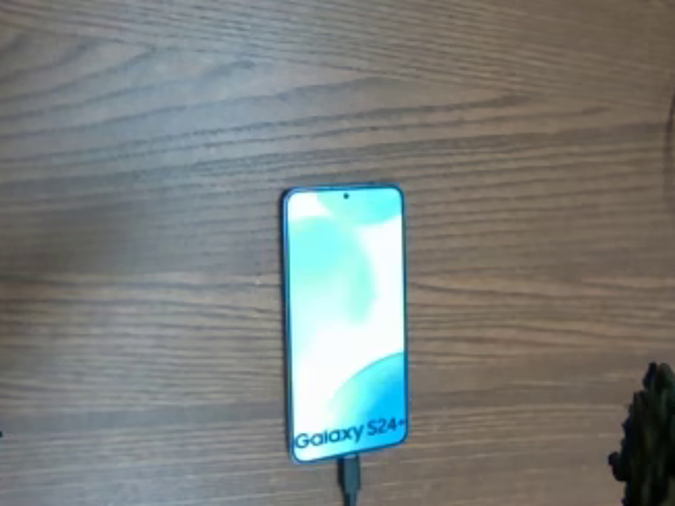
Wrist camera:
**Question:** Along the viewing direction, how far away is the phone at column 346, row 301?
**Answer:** roughly 39 cm

